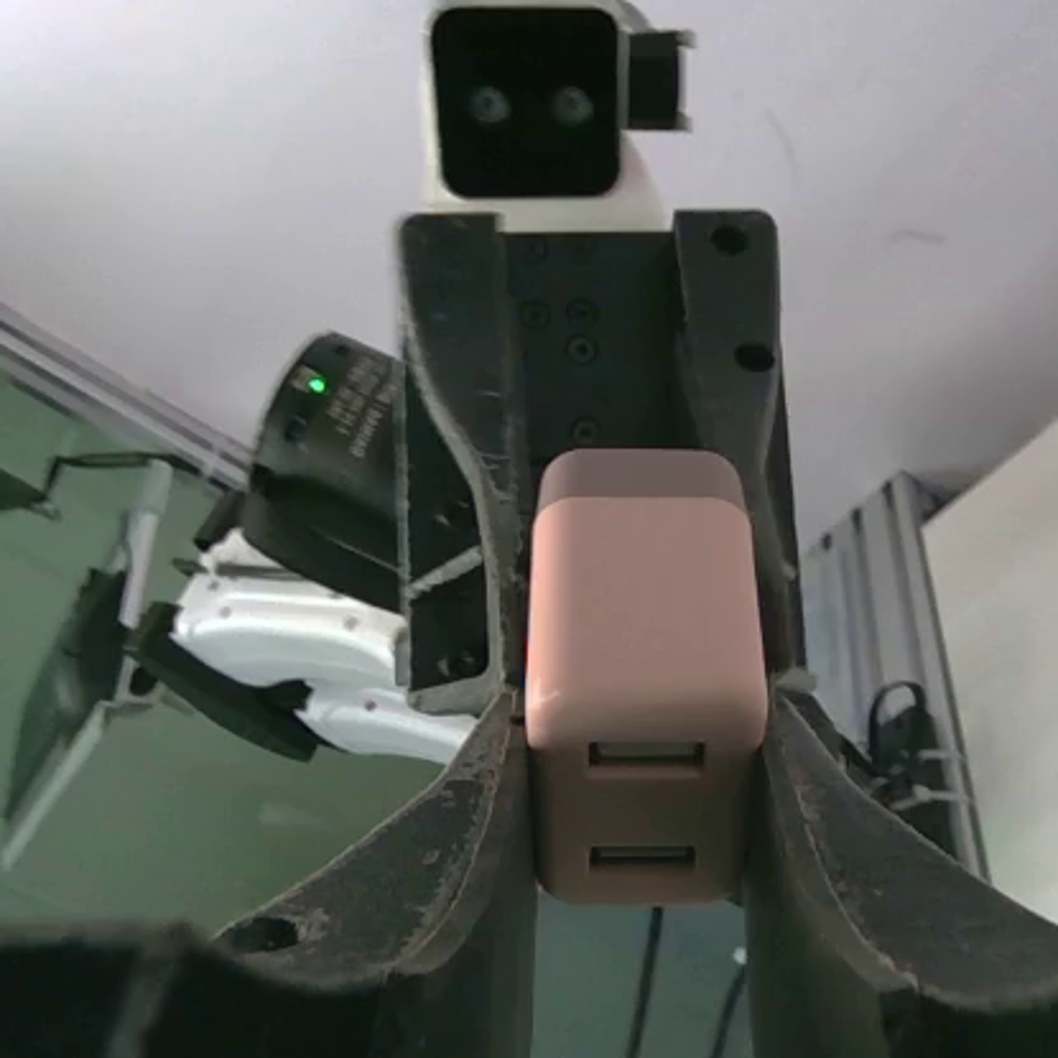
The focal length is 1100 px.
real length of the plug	2.1 inches
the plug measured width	1.0 inches
